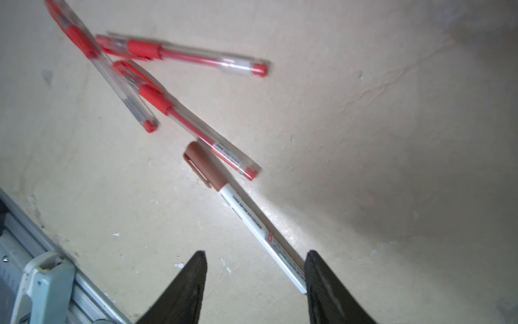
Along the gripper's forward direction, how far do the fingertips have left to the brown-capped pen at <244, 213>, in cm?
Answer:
5.0 cm ahead.
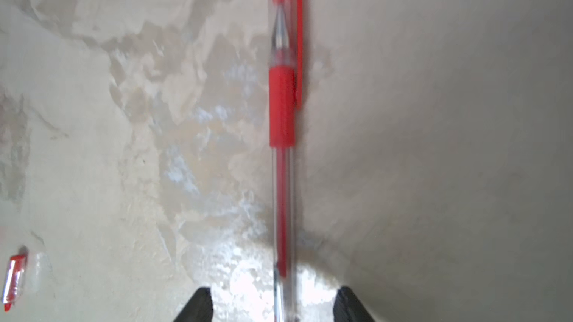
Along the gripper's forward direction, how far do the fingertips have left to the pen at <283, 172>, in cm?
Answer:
3.5 cm ahead.
